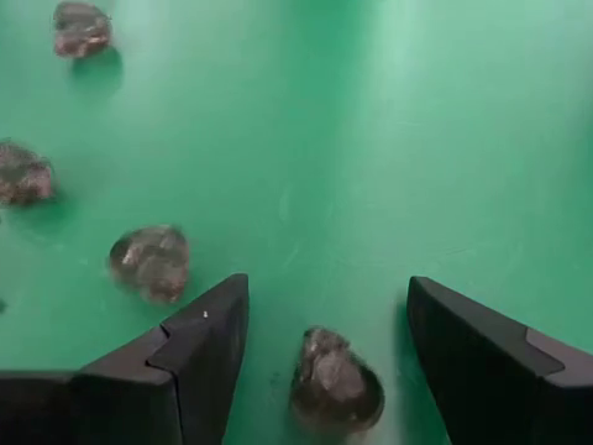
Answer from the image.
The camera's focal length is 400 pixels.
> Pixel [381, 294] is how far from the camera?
around 11.5 cm
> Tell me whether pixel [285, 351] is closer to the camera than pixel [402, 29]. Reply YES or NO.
YES
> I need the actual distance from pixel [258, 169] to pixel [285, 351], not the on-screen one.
around 6.1 cm
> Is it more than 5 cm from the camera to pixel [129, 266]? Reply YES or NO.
YES
